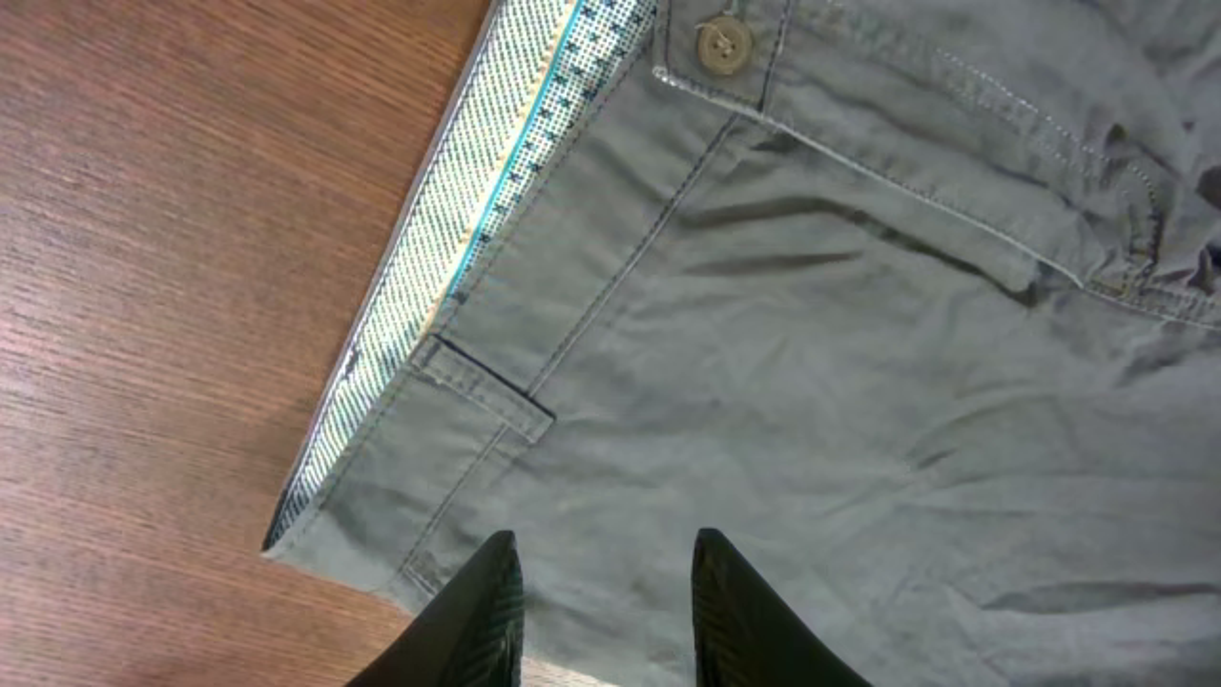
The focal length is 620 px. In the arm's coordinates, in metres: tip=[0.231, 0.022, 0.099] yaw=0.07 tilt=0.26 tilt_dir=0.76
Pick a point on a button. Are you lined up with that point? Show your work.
Button: at (722, 44)
Going straight down, the gripper lands at: (539, 352)
Offset right in the picture ≈ 0.057 m
Offset up in the picture ≈ 0.093 m
Picture right, in the arm's axes = (cos(yaw), sin(yaw)) = (cos(0.07), sin(0.07)) = (0.998, 0.070)
Picture up, in the arm's axes = (-sin(yaw), cos(yaw)) = (-0.070, 0.998)
Move = offset right × picture right + offset up × picture up = 0.057 × (0.998, 0.070) + 0.093 × (-0.070, 0.998) = (0.050, 0.097) m
Goal = tip + move = (0.231, 0.022) + (0.050, 0.097) = (0.281, 0.119) m
Distance to move = √(0.050² + 0.097²) = 0.109 m
Lined up (within 0.02 m)? 0.109 ≥ 0.02, so no
